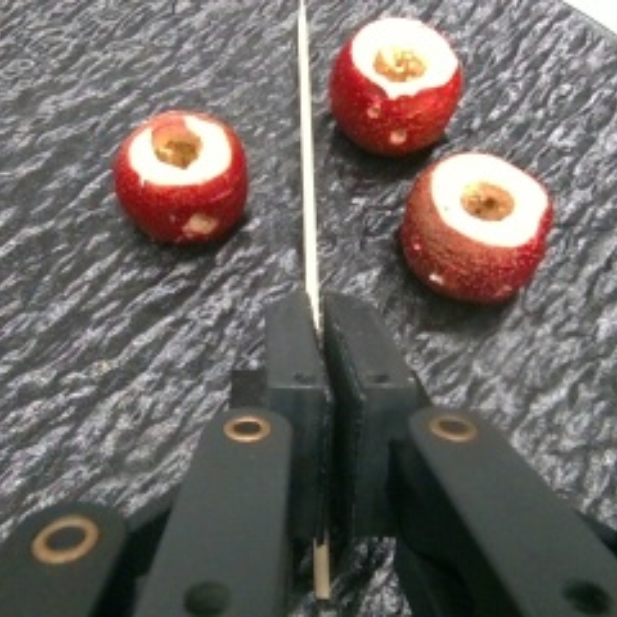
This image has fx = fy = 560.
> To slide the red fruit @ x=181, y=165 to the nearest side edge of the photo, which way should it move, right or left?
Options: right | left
left
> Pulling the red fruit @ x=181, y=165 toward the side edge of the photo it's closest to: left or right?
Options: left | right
left
